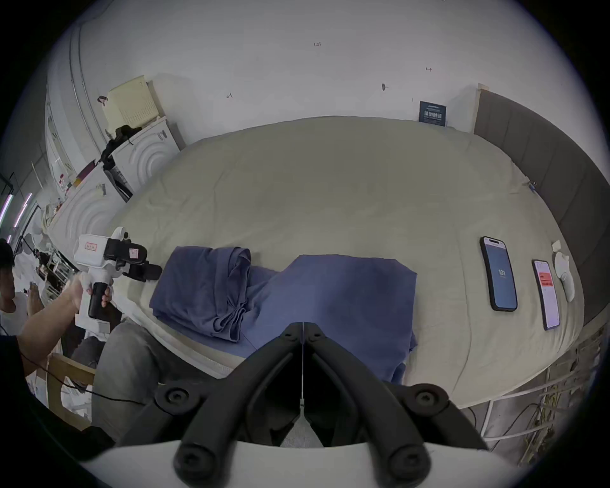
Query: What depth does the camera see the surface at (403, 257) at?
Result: Roughly 25.9 centimetres
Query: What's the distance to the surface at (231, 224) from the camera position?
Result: Roughly 37.0 centimetres
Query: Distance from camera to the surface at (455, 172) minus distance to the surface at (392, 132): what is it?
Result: Roughly -22.6 centimetres
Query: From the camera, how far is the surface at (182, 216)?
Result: Roughly 43.8 centimetres
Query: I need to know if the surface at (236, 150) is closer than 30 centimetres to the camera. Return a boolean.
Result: False
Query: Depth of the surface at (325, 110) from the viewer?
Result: Roughly 89.7 centimetres
